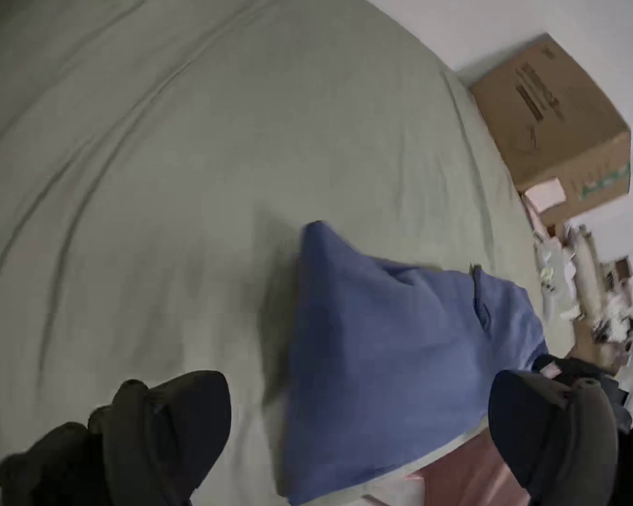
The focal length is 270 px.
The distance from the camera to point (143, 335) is 5 in.
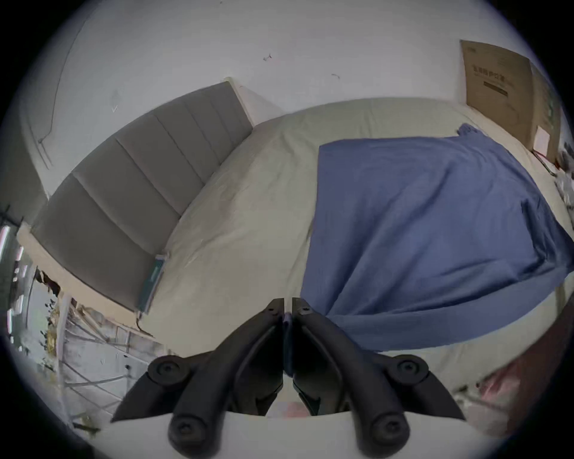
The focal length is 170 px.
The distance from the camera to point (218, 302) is 9 in.
